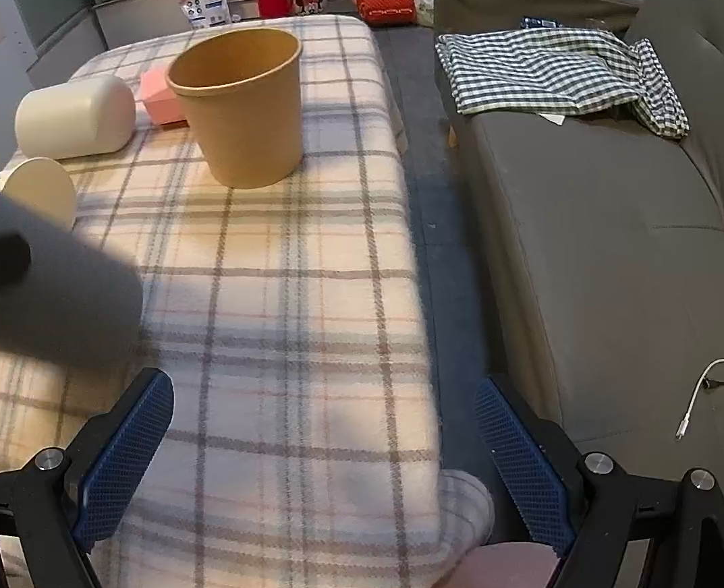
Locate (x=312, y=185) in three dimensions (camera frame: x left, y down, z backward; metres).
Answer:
(0.033, -0.074, -0.278)

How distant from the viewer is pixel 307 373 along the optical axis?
209 mm

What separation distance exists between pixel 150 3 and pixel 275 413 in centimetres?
200.1

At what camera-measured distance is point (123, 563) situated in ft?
0.494

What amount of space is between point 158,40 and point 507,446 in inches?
23.00

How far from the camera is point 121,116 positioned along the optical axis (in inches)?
11.24

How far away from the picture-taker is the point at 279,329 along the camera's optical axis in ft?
0.730

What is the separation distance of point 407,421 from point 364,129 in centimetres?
22.3

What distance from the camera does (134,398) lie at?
0.298 ft

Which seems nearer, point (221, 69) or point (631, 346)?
point (221, 69)

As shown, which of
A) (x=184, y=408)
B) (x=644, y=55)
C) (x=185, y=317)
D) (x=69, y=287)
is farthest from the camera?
(x=644, y=55)

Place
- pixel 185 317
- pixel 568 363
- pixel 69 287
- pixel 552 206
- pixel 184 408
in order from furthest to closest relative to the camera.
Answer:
pixel 552 206 → pixel 568 363 → pixel 185 317 → pixel 184 408 → pixel 69 287

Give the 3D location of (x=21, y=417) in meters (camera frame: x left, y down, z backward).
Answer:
(0.205, 0.082, -0.184)

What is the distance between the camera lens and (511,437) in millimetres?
93

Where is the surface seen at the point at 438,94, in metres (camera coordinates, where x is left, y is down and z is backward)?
(-0.255, -0.631, -1.206)

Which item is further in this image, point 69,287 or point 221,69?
point 221,69

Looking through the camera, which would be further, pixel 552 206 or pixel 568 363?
pixel 552 206

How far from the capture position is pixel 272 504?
0.573ft

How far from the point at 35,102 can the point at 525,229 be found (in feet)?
1.915

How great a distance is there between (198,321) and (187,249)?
5.6 centimetres

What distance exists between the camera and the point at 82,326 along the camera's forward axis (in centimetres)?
15.7

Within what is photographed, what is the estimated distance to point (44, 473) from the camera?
60 millimetres

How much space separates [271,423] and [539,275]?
41.2 centimetres
